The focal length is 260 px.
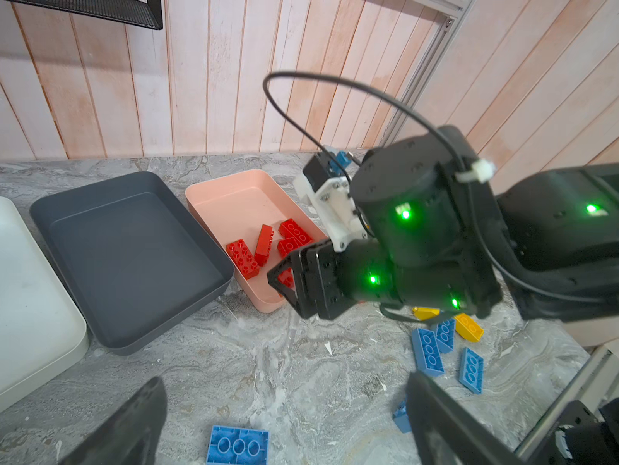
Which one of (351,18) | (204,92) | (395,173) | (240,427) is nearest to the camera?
(395,173)

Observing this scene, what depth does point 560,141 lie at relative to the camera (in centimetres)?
64.0

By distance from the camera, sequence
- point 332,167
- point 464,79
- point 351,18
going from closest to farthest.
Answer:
point 332,167
point 351,18
point 464,79

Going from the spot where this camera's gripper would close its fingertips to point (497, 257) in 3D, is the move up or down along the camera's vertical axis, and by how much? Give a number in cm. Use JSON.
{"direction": "up", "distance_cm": 4.0}

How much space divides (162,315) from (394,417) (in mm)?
348

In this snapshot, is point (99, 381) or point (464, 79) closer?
point (99, 381)

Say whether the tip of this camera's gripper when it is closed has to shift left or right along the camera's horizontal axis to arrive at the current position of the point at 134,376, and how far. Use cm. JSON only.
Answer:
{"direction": "left", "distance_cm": 20.2}

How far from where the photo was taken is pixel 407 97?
87.4 cm

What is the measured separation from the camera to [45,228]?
355 mm

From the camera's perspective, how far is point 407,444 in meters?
0.350

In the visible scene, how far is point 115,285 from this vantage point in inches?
13.64

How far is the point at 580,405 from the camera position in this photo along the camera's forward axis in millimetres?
468

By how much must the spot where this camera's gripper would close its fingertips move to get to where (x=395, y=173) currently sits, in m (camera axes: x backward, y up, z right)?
(-0.075, 0.087, 0.061)

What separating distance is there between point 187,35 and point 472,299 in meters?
0.595

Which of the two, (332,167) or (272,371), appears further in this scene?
(272,371)

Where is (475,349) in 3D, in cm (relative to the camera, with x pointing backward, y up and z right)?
(-49.5, -19.9, 29.7)

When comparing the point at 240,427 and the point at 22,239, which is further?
the point at 22,239

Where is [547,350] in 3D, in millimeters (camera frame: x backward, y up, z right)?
(-557, -219, 471)

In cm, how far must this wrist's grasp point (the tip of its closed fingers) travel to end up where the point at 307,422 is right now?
28.9

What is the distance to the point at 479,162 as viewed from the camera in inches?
5.66

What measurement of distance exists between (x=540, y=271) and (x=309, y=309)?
0.571 ft

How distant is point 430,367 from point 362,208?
14.22 inches

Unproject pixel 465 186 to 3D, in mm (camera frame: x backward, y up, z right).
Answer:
(-151, 23, 84)

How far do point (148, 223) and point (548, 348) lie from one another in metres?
0.803

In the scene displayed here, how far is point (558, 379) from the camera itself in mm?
515

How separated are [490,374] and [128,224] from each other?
2.186 feet

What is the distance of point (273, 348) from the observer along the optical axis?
1.212ft
